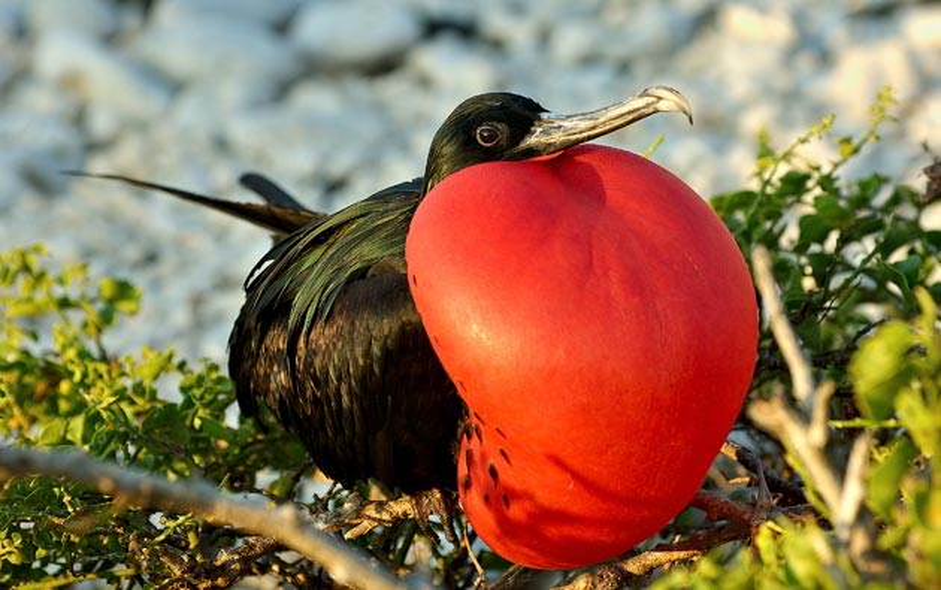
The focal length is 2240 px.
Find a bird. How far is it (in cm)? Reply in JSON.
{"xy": [415, 336], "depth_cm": 145.0}
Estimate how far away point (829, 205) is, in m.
1.63
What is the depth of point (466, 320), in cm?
128.2
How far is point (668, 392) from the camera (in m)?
1.27
